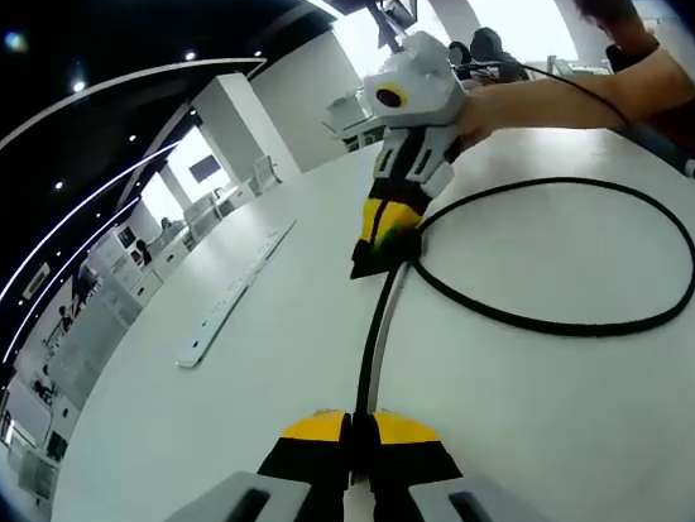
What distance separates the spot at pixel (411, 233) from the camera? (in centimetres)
Somewhere near 21.8 centimetres.
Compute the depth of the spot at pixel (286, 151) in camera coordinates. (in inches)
About 170.0 inches from the camera.
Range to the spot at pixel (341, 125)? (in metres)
Somewhere near 2.162 metres.
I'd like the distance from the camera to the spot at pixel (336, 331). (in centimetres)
Roughly 18.7 centimetres from the viewpoint.
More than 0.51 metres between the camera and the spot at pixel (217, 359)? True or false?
false
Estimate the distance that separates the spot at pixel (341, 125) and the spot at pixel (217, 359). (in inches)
About 91.7 inches.
